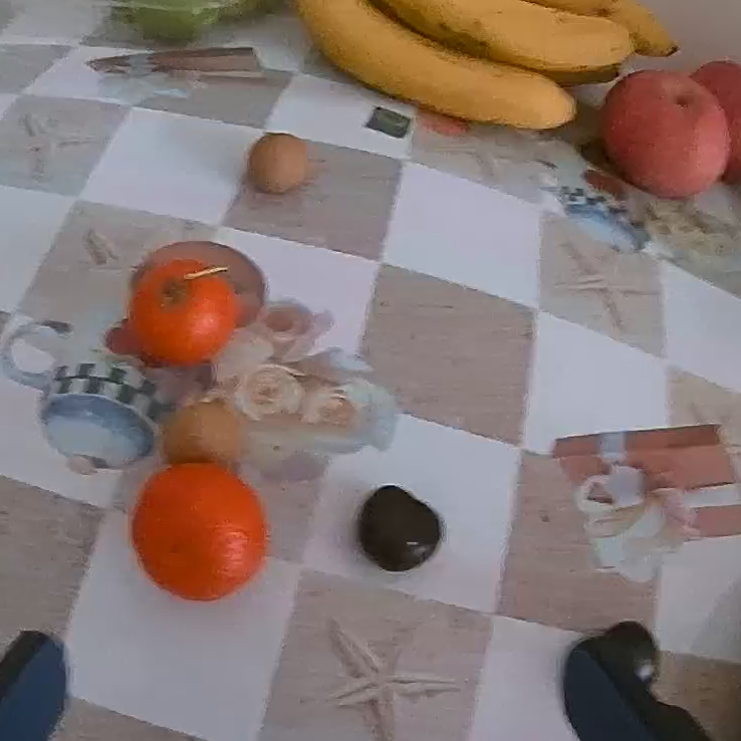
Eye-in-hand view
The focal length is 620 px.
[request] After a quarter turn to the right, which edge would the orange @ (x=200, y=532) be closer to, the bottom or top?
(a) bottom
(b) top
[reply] b
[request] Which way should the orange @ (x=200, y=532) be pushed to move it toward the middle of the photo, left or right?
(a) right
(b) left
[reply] a
